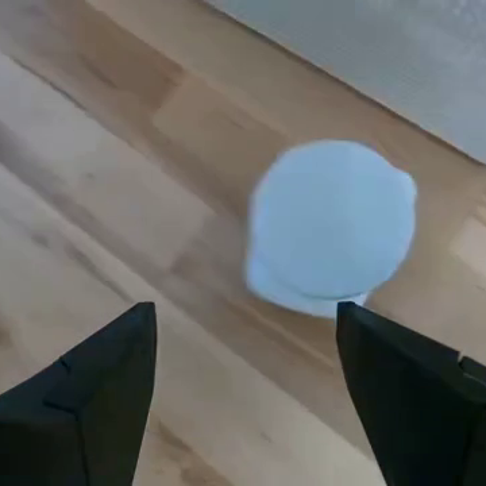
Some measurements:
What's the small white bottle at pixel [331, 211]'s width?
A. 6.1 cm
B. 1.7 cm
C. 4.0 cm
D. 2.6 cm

C.

